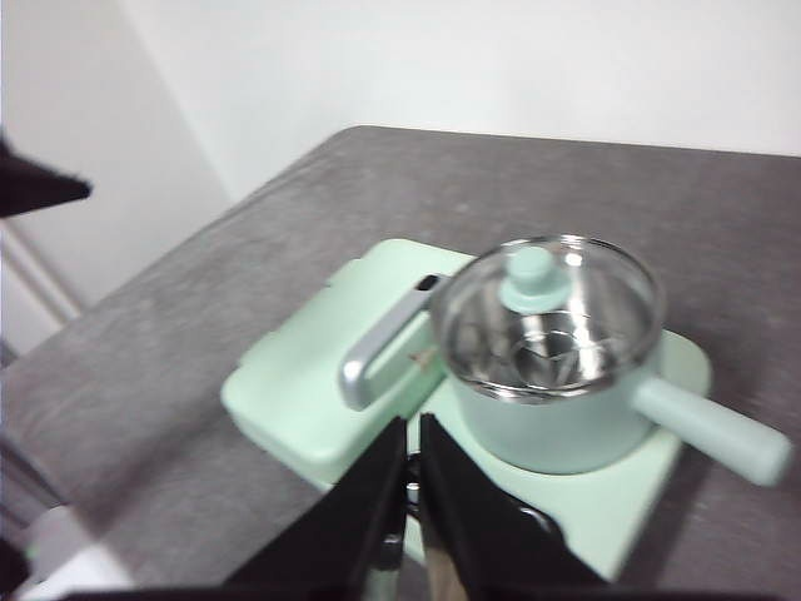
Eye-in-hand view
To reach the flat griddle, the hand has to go left.
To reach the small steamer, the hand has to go right.
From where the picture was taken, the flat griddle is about 0.490 meters away.
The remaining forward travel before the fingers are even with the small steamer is 0.191 meters.
